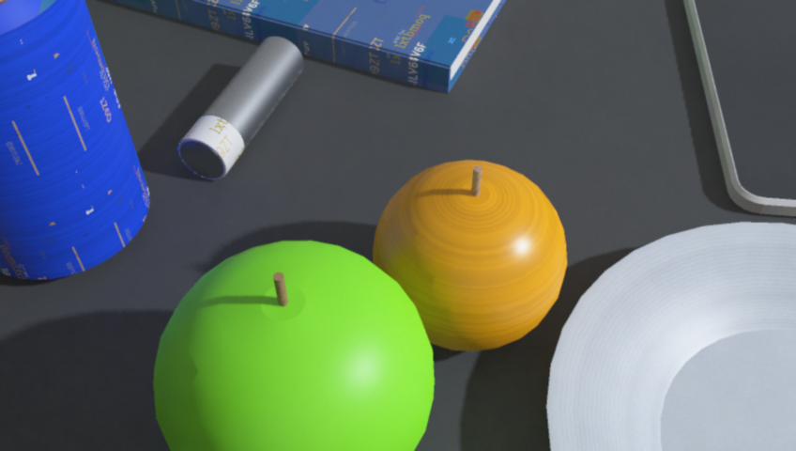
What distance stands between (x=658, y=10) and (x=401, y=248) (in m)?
0.23

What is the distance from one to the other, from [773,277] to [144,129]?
249 millimetres

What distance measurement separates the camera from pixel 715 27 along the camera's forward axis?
36.9 cm

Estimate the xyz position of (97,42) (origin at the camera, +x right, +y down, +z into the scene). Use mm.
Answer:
(-94, -57, 249)

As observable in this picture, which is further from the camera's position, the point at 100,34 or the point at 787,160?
the point at 100,34

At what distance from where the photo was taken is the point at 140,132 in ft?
1.09

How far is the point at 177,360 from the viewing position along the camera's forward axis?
0.19 metres

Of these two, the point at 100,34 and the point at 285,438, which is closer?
the point at 285,438

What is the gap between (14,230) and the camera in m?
0.26

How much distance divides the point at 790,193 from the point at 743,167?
0.02m

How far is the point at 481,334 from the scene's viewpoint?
233 millimetres

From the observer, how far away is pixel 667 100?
347mm

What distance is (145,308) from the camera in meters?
0.27

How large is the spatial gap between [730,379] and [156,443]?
0.18 metres

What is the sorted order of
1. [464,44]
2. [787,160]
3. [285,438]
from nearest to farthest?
[285,438] → [787,160] → [464,44]

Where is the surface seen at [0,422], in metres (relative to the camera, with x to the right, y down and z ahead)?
(-0.122, 0.061, 0.246)

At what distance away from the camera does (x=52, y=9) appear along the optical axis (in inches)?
8.60

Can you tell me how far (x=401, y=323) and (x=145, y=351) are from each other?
0.347 ft

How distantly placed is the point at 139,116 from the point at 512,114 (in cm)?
16.0

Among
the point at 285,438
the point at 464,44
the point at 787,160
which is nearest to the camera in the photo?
the point at 285,438

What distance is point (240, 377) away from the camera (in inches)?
7.19

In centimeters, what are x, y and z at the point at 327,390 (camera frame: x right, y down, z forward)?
(-1.6, 3.8, 18.2)
